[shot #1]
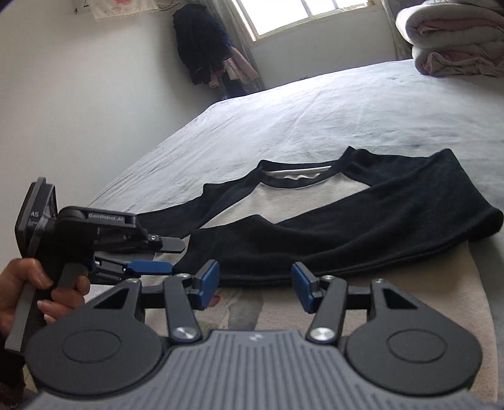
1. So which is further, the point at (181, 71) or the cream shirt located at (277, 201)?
The point at (181, 71), it's more distant.
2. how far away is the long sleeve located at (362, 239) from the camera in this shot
It's roughly 19.1 cm from the lens.
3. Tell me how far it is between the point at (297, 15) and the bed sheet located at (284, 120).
approx 215.6 cm
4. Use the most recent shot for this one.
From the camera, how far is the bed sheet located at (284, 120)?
I'd estimate 64.5 cm.
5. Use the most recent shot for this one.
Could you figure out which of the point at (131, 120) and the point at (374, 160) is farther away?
My answer is the point at (131, 120).
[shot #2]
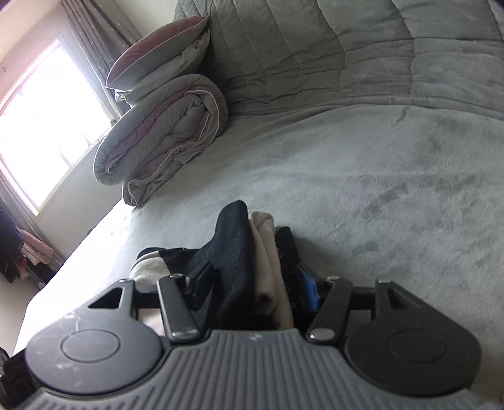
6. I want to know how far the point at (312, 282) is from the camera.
Looks like 9.6 cm.
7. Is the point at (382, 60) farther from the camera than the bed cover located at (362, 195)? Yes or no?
yes
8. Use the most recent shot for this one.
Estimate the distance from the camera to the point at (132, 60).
55.6 cm or so.
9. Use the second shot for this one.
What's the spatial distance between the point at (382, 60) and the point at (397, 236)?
approx 26.0 cm
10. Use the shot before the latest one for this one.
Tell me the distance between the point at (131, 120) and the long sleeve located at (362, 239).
Straight line: 211.8 cm.
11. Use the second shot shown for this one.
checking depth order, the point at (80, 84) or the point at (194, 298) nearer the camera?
It's the point at (194, 298).
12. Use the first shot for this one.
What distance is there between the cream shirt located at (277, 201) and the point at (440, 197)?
About 20.6 cm.
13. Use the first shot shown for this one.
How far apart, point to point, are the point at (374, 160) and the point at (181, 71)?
253.3 cm
